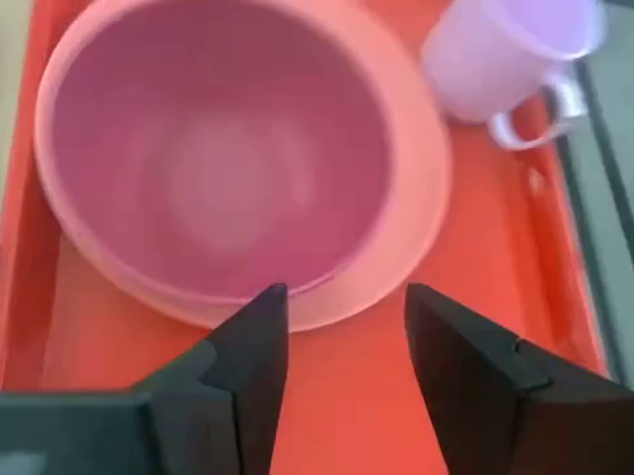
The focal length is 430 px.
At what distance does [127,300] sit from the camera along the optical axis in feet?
0.75

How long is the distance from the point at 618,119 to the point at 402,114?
195.0 cm

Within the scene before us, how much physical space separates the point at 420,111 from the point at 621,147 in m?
1.87

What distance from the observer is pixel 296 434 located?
234mm

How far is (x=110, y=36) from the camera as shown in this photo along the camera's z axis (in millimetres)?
195

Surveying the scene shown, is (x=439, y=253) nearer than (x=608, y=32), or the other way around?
(x=439, y=253)

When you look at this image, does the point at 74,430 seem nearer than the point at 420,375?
Yes

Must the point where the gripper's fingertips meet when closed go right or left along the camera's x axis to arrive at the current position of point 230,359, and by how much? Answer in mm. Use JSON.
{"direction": "left", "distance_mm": 22}

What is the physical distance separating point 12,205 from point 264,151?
13.4 cm

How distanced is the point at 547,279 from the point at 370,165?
0.584 ft

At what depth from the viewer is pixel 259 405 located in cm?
6.9

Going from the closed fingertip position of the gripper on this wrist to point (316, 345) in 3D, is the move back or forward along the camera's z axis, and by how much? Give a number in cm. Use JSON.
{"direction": "forward", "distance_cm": 14.3}

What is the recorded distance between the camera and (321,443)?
0.24 m

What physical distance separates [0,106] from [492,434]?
290 millimetres

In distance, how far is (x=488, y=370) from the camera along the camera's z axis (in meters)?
0.07

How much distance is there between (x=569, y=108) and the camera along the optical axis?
261 millimetres

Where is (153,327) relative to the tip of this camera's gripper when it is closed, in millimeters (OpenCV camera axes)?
(-97, 30, 120)

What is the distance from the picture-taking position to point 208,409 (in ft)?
0.15

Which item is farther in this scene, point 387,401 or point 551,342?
point 551,342

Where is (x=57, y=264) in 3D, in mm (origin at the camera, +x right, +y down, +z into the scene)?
(-138, 14, 225)

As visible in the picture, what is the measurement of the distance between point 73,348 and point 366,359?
0.525ft

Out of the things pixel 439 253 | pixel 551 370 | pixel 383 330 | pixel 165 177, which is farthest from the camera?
pixel 439 253

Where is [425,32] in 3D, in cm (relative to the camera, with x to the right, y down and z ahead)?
(8.9, -16.8, 35.1)

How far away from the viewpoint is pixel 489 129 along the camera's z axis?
34.0cm

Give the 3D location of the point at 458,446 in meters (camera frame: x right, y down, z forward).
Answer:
(0.026, 0.038, 0.079)

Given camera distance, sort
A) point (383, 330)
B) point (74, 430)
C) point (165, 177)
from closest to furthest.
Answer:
point (74, 430)
point (165, 177)
point (383, 330)

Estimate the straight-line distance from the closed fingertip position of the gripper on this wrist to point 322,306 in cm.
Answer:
13.2
